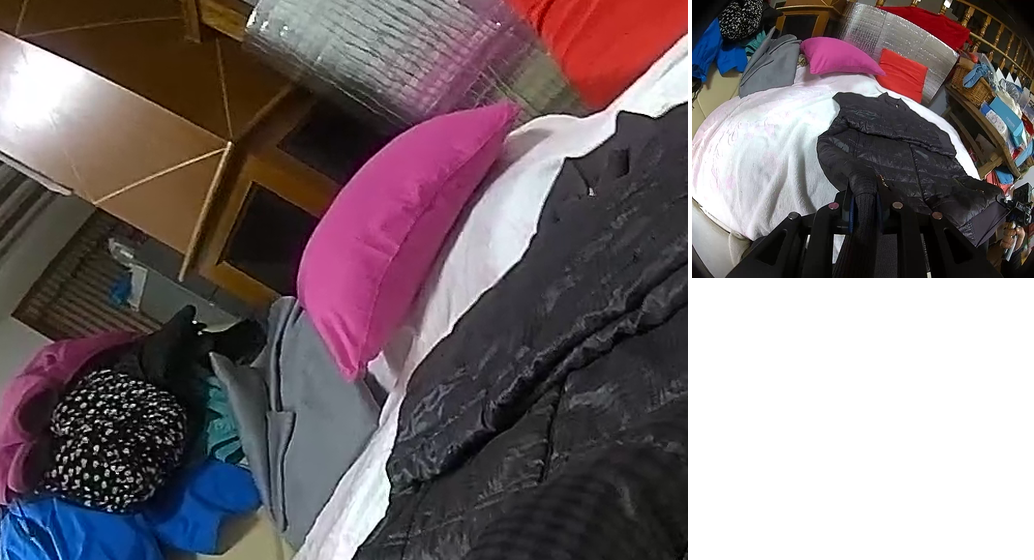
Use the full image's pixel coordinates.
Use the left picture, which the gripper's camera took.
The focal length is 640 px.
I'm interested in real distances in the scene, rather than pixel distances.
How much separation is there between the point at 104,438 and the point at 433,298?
1.848ft

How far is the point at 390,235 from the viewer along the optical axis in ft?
2.641

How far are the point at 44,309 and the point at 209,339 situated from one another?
403.6cm

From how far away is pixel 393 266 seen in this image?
0.808 m

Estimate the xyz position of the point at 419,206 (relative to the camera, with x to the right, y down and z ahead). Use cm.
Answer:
(9.0, -9.3, 79.3)

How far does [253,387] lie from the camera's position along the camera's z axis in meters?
1.125

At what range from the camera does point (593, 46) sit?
83.6 cm

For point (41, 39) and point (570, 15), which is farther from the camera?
point (41, 39)

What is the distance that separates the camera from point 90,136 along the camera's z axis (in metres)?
1.342

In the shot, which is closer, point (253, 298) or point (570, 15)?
point (570, 15)

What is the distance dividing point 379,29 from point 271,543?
3.106ft

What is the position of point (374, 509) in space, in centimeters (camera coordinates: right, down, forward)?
(3.2, 26.0, 69.4)

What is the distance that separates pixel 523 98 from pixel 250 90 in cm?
55.2

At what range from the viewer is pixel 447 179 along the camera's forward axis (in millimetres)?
784

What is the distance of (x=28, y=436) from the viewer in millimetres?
988

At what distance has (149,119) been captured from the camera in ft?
4.138

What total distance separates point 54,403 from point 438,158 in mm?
759

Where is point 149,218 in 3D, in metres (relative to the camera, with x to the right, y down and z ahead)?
(-0.456, -0.167, 1.464)

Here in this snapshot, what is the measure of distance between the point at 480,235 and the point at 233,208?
671mm

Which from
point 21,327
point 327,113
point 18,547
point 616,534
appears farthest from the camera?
point 21,327

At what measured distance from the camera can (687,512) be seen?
0.337ft

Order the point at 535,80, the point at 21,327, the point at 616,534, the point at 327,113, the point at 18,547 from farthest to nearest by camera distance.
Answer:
the point at 21,327 > the point at 327,113 > the point at 535,80 > the point at 18,547 > the point at 616,534
